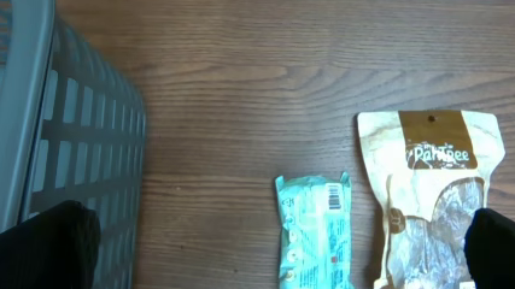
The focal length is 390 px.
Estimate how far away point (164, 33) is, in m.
0.45
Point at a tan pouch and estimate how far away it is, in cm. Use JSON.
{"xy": [434, 151], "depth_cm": 39.0}
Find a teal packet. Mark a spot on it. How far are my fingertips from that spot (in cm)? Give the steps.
Where the fingertips would meet: at (275, 225), depth ~ 9.5 cm
Teal packet: at (314, 198), depth ~ 39.5 cm
Forward = object depth - fingertip depth = 39.5 - 9.5 = 30.0 cm
Right of the fingertips ~ 3.6 cm
Down from the fingertips ~ 7.8 cm
Distance = sqrt(forward**2 + right**2 + down**2) = sqrt(30.0**2 + 3.6**2 + 7.8**2) = 31.2 cm
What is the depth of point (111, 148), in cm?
29.7
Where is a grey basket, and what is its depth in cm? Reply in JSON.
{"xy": [18, 116], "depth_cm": 13.1}
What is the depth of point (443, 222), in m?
0.37
